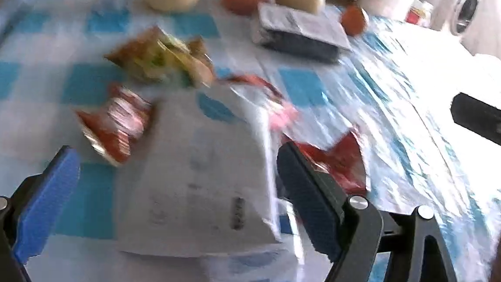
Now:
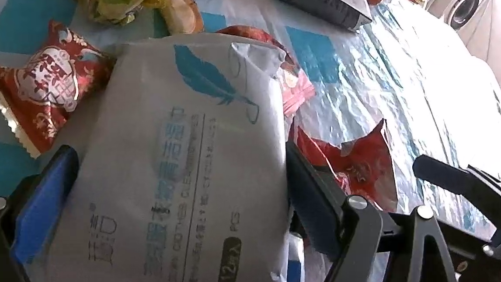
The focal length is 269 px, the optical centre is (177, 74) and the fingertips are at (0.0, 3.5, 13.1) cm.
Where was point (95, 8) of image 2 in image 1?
[142, 72]
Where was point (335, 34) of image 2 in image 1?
[321, 68]
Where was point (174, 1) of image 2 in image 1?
[195, 63]
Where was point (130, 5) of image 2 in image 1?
[165, 69]
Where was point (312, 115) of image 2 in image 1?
[300, 129]
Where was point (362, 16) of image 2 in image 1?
[343, 50]
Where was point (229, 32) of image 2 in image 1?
[232, 80]
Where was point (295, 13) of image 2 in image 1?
[286, 57]
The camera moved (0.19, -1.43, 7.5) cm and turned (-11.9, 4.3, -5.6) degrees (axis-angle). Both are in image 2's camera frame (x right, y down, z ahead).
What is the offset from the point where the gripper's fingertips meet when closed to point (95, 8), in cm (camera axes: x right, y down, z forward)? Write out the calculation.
In image 1: (142, 72)
Lens distortion: too large to triangulate
Estimated depth ~ 15.2 cm
Right of the camera ~ -4.9 cm
Down from the camera ~ -3.9 cm
Offset = (right, down, depth) - fingertips = (-4.9, -3.9, 15.2) - (0.0, 3.5, 13.1) = (-4.9, -7.4, 2.1) cm
Would closing now pinch that exact spot? no
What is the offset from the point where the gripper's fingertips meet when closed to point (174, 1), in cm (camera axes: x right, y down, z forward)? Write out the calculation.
In image 1: (195, 63)
Lens distortion: small
With the camera's turn undone = (195, 63) rotated by (11.9, -4.3, 5.6) degrees = (179, 7)
Disparity in y = 7 - 1 = 6 px, too small to triangulate
Estimated depth ~ 17.6 cm
Right of the camera = (x - centre x) * depth / focal length = (174 - 177) * 17.6 / 269 = -0.2 cm
Down from the camera = (y - centre y) * depth / focal length = (1 - 74) * 17.6 / 269 = -4.8 cm
Offset = (right, down, depth) - fingertips = (-0.2, -4.8, 17.6) - (0.0, 3.5, 13.1) = (-0.2, -8.3, 4.5) cm
Would closing now pinch that exact spot? no
